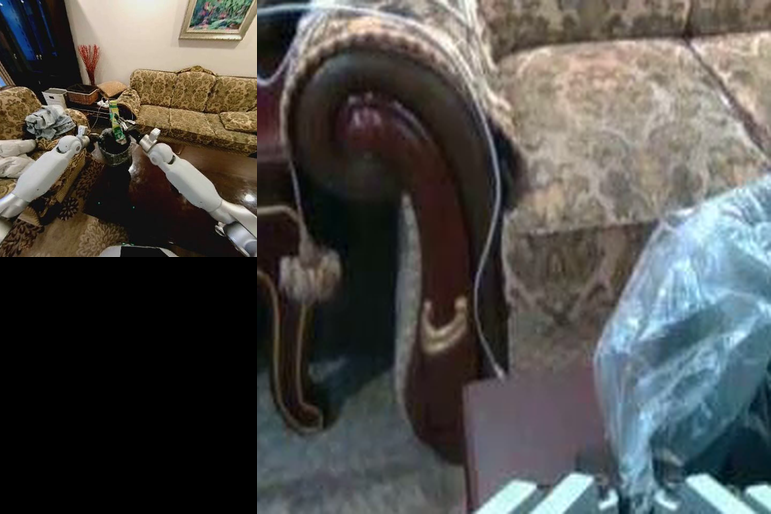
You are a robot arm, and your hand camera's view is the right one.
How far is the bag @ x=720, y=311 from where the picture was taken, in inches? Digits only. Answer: 6.9
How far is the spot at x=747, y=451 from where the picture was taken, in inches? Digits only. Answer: 7.1
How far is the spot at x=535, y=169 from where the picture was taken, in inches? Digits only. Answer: 47.2
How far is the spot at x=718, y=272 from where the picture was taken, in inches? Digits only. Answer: 7.0
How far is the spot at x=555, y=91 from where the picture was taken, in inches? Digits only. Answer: 55.3
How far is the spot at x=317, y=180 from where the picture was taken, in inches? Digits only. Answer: 43.1
